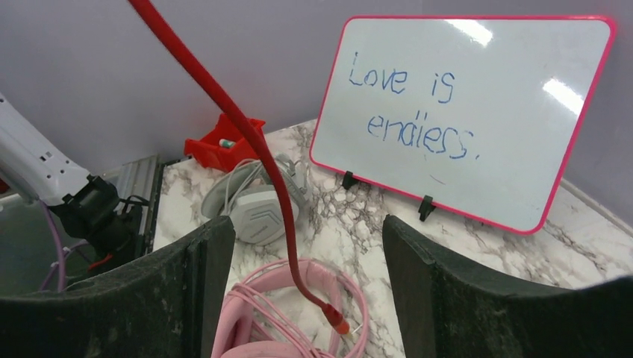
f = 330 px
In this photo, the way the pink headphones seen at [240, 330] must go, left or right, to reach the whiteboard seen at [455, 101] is right.
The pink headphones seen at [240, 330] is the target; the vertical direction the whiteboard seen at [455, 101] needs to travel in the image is down.
